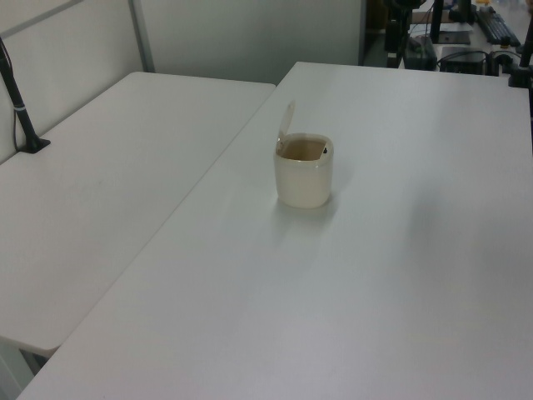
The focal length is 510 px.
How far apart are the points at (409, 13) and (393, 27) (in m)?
0.08
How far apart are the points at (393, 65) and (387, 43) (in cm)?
5.6
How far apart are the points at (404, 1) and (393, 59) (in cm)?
11.1
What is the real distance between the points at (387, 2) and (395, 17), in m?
0.03
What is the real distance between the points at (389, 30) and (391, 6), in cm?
4.8
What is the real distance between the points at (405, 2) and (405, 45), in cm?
14.3
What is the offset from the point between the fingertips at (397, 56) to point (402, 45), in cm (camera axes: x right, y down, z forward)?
1.7, -3.0, 2.5
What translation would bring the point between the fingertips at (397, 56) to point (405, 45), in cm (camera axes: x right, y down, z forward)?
2.4, -3.0, 2.2
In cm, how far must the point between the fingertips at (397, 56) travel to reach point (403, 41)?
4.5
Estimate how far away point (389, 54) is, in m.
1.02
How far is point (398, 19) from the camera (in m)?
0.98
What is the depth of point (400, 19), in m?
0.98
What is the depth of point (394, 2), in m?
0.97
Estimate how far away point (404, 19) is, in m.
1.00
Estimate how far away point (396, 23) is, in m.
0.96
